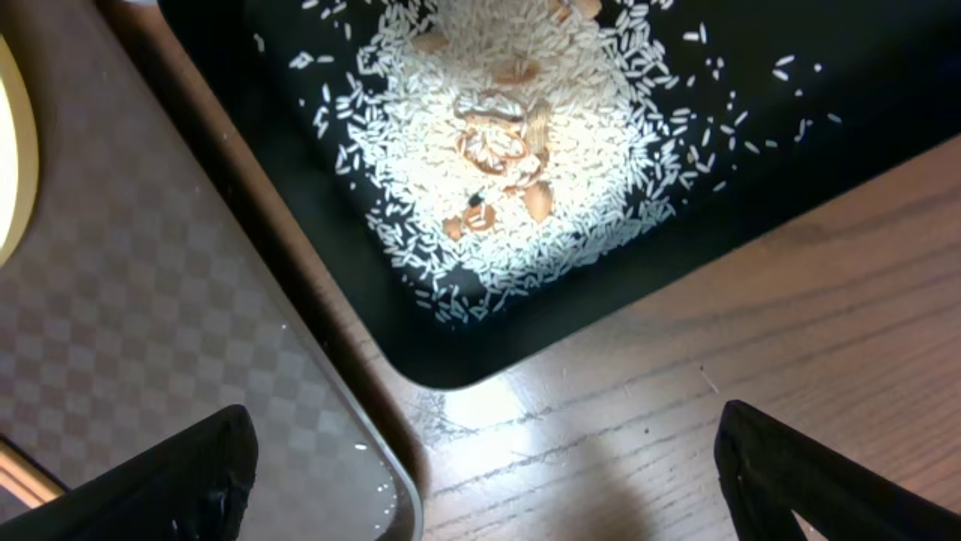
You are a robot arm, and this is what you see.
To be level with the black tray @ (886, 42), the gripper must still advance 13.7 cm.
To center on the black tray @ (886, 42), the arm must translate right.
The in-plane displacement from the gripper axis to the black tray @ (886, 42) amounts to 15.9 cm to the right and 7.3 cm up.
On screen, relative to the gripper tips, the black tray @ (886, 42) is higher.
